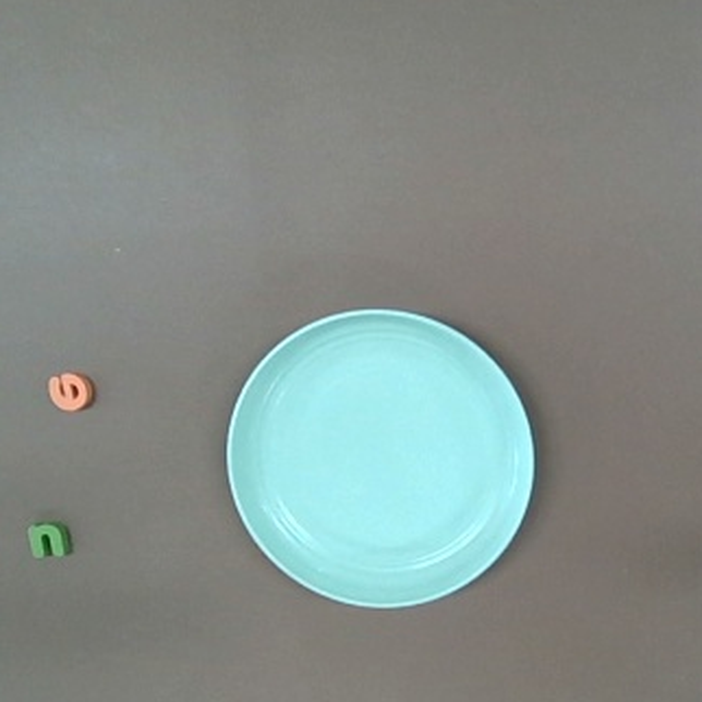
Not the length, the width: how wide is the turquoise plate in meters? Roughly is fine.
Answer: Approximately 0.20m
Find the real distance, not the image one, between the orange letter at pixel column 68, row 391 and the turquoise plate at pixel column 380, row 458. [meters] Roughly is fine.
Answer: Approximately 0.21m
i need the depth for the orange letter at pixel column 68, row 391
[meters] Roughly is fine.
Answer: Approximately 0.56m
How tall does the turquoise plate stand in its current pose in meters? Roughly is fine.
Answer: Approximately 0.02m
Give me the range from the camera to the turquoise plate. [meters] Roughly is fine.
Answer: Approximately 0.56m
